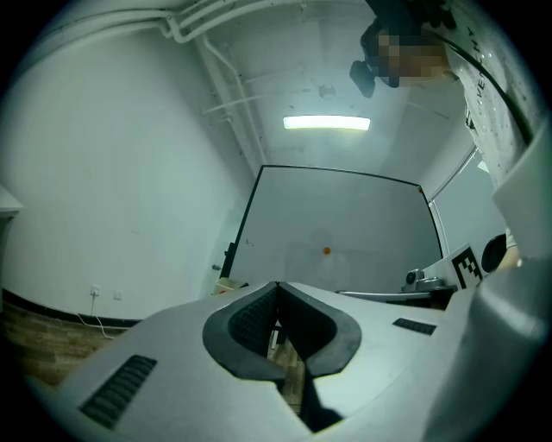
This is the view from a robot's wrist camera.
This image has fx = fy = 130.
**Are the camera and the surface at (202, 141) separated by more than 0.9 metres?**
yep

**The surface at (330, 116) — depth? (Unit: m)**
1.45 metres or so.

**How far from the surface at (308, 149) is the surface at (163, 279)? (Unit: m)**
~3.42 metres

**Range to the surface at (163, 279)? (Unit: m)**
Depth: 1.27 metres.

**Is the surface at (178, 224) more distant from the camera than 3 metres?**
nope

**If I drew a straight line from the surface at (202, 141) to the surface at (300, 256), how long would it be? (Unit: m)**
Approximately 2.18 metres.

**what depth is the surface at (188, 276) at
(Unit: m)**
It's roughly 1.65 metres from the lens.

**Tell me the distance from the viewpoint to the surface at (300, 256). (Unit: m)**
It's about 0.59 metres away.

